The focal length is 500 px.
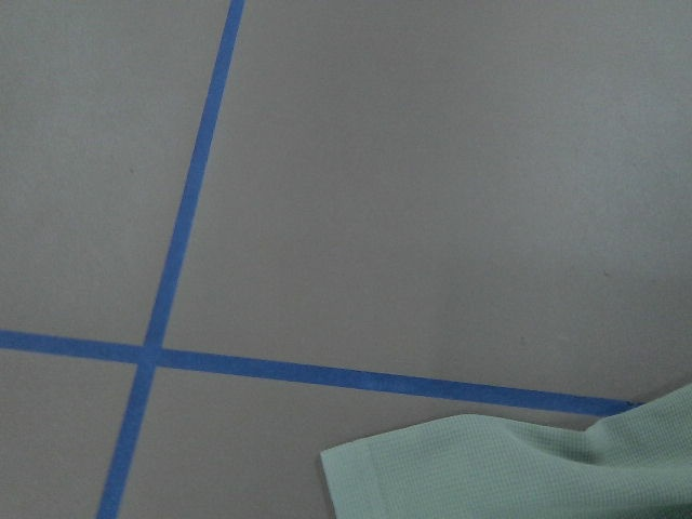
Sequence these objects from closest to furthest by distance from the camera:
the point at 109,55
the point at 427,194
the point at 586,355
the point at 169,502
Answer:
1. the point at 169,502
2. the point at 586,355
3. the point at 427,194
4. the point at 109,55

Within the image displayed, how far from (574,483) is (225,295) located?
209mm

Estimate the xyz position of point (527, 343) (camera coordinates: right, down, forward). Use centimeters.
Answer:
(10.3, 4.6, 28.6)

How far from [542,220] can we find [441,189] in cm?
6.5

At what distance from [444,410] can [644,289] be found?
145 millimetres

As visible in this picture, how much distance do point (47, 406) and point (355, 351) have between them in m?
0.16

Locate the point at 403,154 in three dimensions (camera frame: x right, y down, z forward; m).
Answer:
(0.037, -0.070, 0.325)

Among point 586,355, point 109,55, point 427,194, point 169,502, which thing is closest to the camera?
point 169,502

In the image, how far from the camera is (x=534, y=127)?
339mm

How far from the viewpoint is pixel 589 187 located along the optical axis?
0.33m

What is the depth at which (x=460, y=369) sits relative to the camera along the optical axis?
27.9 cm

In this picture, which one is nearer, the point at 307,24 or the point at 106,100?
the point at 106,100

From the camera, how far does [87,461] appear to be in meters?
0.25

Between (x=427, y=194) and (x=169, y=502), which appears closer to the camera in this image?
(x=169, y=502)

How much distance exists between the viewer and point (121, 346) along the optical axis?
0.27 metres

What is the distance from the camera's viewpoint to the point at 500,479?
0.837 feet

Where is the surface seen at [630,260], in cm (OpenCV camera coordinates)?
(17.5, -0.2, 30.8)

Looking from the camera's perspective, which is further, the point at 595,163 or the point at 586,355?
the point at 595,163

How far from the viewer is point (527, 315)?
292 millimetres

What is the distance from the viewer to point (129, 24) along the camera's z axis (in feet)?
1.15

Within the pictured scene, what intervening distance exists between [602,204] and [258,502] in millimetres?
269

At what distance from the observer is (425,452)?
0.26 m

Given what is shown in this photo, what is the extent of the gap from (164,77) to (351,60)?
12.7cm
